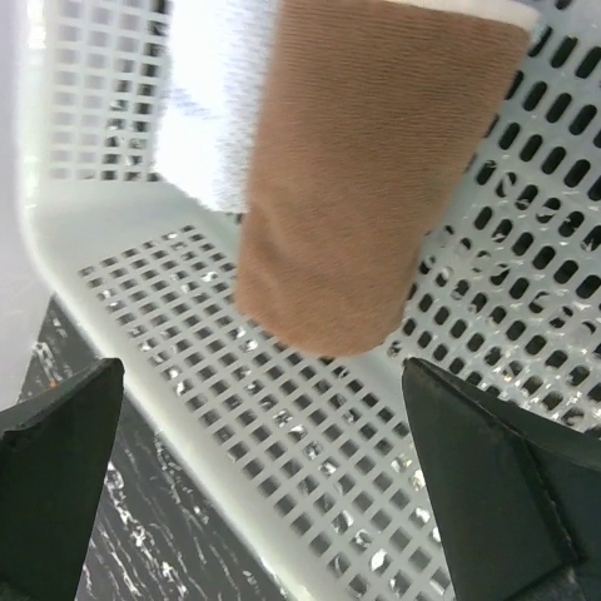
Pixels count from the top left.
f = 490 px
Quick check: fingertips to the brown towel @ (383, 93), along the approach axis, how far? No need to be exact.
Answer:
around 6 cm
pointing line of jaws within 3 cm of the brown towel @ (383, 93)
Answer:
nope
